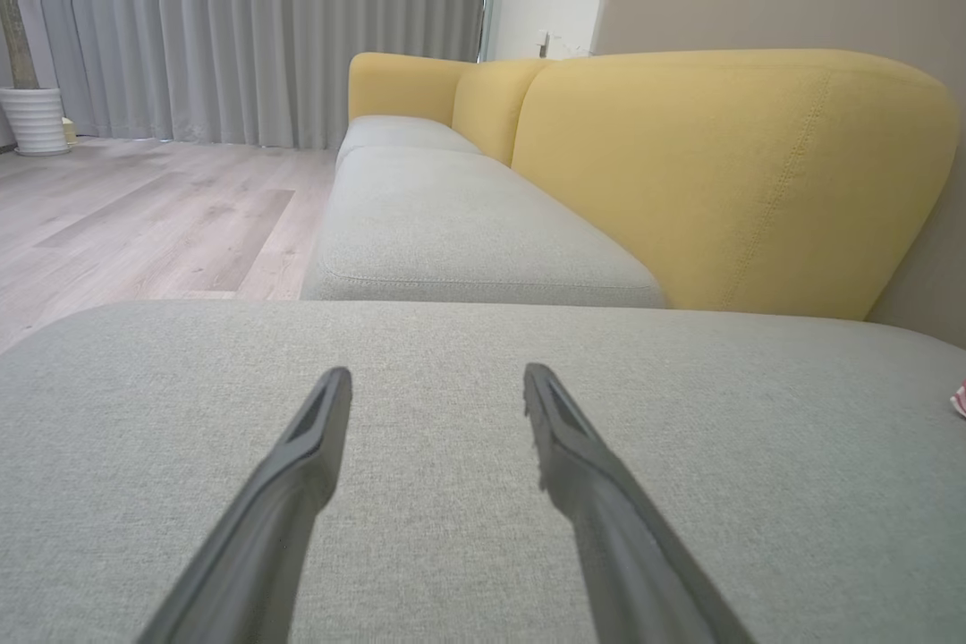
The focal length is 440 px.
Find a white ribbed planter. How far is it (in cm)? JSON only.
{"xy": [30, 105], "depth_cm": 238.2}
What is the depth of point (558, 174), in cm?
115.9
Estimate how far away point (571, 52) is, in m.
1.76
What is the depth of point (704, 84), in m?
0.69
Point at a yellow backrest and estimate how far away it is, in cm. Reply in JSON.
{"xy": [754, 162], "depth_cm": 57.7}
